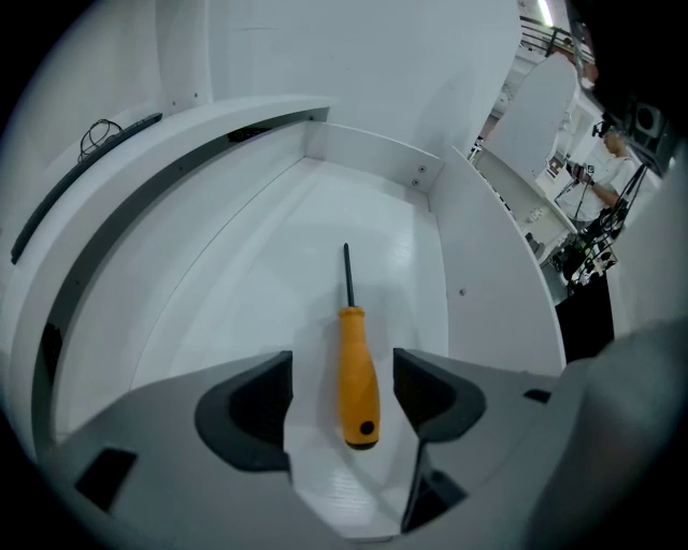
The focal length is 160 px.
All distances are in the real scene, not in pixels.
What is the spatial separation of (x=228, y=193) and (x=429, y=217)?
281 mm

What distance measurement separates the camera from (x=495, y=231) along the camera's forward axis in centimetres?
10.8

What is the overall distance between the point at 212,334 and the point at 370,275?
0.148m

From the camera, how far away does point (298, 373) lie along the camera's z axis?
100 millimetres

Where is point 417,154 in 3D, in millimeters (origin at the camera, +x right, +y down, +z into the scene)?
(134, -225, 248)

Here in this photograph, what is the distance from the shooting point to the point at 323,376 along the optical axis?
101 millimetres

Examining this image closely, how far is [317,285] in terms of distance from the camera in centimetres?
14.0

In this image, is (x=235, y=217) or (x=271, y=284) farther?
(x=235, y=217)

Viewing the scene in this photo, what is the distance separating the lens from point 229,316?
0.372 feet

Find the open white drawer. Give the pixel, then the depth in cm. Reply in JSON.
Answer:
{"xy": [270, 270], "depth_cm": 14.1}

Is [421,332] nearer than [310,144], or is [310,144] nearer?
[421,332]

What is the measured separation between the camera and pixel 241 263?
144 mm

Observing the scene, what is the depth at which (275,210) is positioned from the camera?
0.634 ft

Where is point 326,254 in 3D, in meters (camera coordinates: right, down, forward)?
(-0.020, -0.020, 0.160)

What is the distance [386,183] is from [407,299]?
247mm

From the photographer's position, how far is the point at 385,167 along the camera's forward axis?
0.284 metres

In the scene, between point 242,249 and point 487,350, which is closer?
point 487,350

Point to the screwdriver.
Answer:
[357, 376]

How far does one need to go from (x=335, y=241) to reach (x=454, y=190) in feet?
0.618
